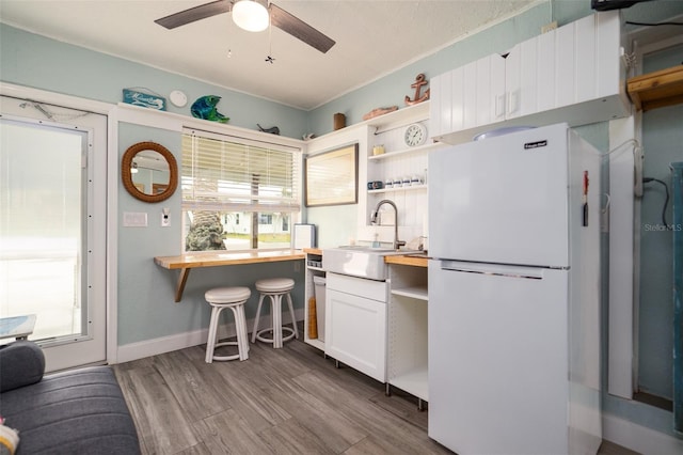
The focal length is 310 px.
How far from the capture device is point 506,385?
1.39 metres

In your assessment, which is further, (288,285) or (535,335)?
(288,285)

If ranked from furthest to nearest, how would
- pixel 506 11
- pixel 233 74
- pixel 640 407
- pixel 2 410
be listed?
pixel 233 74 > pixel 506 11 > pixel 640 407 > pixel 2 410

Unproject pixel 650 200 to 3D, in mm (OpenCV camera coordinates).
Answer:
(1642, -145, 1665)

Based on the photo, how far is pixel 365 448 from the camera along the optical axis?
5.42 feet

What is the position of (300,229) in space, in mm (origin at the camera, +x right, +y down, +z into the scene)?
(-497, 19, 3787)

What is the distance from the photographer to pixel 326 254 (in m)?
2.58

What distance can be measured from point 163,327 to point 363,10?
3102 mm

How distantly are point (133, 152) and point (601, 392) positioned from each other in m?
3.75

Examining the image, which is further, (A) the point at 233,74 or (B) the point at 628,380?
(A) the point at 233,74

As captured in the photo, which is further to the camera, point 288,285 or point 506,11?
point 288,285

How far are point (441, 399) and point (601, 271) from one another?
1.13 meters

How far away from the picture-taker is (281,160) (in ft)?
12.4

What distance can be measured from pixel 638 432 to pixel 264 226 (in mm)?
3400

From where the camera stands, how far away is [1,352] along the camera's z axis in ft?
4.21

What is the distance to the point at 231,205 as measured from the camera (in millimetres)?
3383

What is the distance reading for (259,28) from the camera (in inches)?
67.6

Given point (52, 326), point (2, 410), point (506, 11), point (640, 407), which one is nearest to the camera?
point (2, 410)

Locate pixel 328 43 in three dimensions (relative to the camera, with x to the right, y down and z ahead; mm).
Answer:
(-84, -1157, 1970)

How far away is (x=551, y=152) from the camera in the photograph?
50.5 inches

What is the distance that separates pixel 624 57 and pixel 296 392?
2.69 metres

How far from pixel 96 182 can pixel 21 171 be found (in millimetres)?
446

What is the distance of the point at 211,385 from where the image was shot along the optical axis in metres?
2.29
